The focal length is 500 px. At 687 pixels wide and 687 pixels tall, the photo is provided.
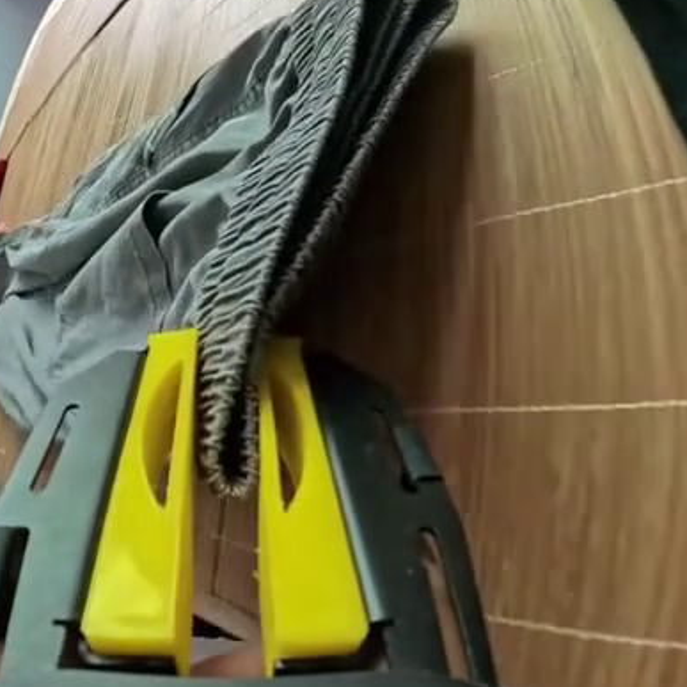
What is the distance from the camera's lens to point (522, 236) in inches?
6.65

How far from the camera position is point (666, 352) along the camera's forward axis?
0.434 ft

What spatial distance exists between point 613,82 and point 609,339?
3.70 inches

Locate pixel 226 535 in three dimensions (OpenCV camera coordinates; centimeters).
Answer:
(-5.4, 9.2, 22.3)

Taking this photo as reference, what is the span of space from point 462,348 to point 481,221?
0.156 ft

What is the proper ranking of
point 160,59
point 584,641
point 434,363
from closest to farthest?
point 584,641
point 434,363
point 160,59

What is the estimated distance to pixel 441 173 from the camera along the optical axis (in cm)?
19.5

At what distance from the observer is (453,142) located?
0.638 feet

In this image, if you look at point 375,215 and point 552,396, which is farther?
point 375,215

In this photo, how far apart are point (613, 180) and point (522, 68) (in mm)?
65

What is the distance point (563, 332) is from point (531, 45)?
0.396 feet

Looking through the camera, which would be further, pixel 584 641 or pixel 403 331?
pixel 403 331

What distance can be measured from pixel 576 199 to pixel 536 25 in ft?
0.281

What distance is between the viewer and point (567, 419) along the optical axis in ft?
0.480

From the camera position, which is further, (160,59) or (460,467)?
(160,59)

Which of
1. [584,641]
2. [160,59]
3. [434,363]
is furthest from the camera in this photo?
[160,59]

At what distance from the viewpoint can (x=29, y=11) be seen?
73.31 inches

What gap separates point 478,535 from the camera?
6.02 inches

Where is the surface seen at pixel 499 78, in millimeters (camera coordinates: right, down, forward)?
(68, -107, 187)

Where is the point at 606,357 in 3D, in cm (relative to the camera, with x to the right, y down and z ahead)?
(8.1, 0.4, 14.3)

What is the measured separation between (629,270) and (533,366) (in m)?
0.043

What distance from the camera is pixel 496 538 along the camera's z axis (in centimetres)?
14.9

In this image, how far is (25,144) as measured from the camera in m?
0.872
